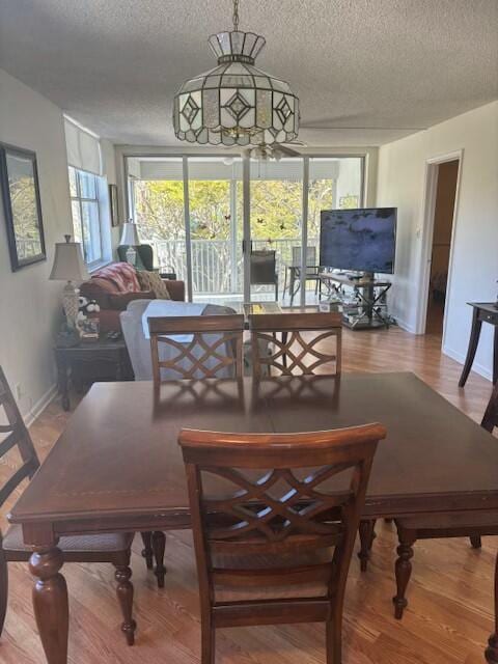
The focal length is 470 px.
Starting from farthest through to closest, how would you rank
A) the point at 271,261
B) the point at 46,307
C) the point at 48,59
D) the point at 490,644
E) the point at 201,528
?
the point at 271,261
the point at 46,307
the point at 48,59
the point at 490,644
the point at 201,528

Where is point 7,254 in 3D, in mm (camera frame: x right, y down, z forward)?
(-1556, -499, 3018)

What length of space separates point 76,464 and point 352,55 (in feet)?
9.15

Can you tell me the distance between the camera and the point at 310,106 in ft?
13.8

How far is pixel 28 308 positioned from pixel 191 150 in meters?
4.11

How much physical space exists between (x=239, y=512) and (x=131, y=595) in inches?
28.9

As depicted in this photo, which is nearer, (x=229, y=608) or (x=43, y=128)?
(x=229, y=608)

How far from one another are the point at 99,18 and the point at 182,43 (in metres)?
0.52

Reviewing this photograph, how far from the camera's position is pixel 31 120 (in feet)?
11.7

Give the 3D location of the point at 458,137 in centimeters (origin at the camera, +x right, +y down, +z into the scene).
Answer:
(207, -192, 462)

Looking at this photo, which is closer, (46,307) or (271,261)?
(46,307)

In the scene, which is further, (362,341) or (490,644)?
(362,341)

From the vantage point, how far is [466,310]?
4590 millimetres

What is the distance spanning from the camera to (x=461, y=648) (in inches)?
63.0

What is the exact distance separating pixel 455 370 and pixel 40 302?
3700 mm

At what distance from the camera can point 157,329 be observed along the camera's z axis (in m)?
2.21

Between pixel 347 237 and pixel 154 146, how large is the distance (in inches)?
117

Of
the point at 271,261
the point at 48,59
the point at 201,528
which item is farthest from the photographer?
the point at 271,261

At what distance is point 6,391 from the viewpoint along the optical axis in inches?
64.7

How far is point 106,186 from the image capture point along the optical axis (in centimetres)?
595

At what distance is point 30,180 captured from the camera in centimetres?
343

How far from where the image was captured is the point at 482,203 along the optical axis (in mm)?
4223

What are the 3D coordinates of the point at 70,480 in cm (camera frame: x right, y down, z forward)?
(-50, 41, 130)
